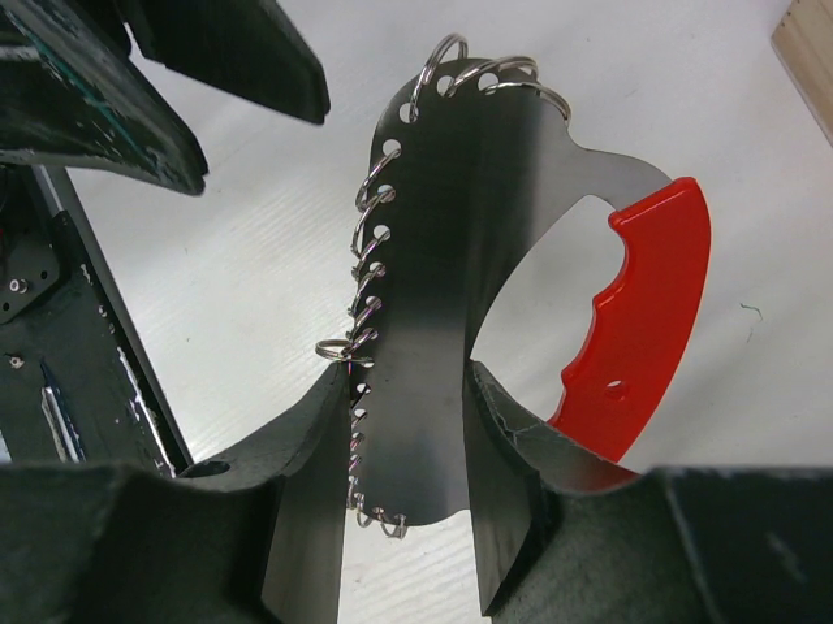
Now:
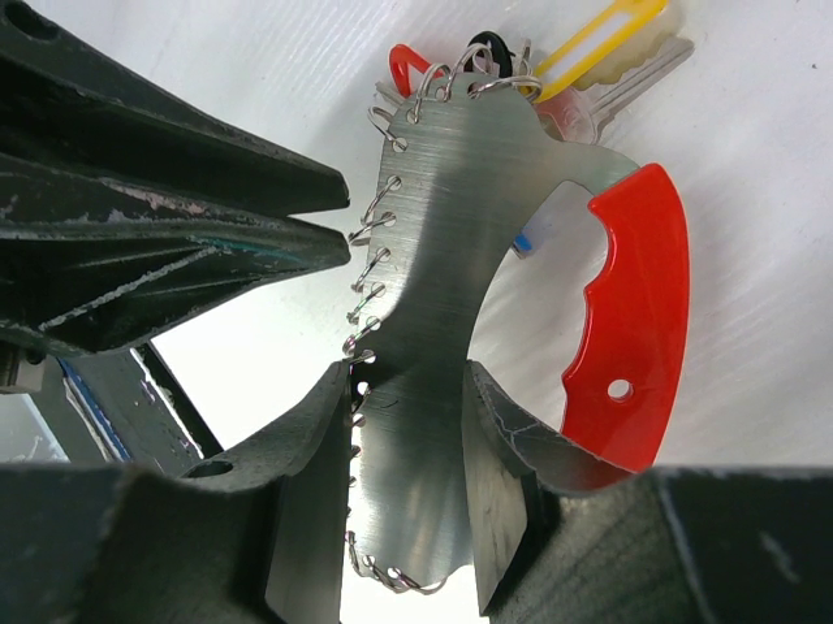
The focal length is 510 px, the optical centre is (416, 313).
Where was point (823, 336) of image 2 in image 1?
[666, 425]
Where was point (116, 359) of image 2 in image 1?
[106, 375]
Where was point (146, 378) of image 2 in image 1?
[136, 399]
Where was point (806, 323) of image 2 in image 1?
[658, 415]
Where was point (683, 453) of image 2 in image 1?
hidden
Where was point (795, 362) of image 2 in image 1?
[651, 440]
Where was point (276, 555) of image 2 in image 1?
on the gripper
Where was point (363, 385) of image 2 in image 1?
moved
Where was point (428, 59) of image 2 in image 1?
hidden
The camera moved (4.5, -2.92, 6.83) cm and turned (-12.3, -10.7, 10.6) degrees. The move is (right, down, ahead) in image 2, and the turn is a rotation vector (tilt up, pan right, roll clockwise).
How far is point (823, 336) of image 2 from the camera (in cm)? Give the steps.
Match in image 1: (666, 425)
Lens distortion: small
Without the rotation = (666, 425) rotated by (12.3, 10.7, -10.6) degrees = (801, 259)
Parallax in y = 259 - 336 = -77 px
Pixels from centre = 259 - 313 = -54 px
Depth = (focal length * move down - pixels from centre * move ahead) / parallax = (510 * (-2.92) - (-54) * 6.83) / (-77) = (-1489.2 - (-368.82)) / (-77) = -1120.38 / (-77) = 14.6 cm
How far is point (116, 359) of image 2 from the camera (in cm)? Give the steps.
Match in image 1: (106, 375)
Lens distortion: small
Without the rotation = (106, 375) rotated by (12.3, 10.7, -10.6) degrees = (232, 307)
Parallax in x = 232 - 116 = 116 px
Pixels from centre = 232 - 416 = -184 px
Depth = (focal length * move right - pixels from centre * move ahead) / parallax = (510 * 4.5 - (-184) * 6.83) / 116 = (2295 - (-1256.72)) / 116 = 3551.72 / 116 = 30.6 cm
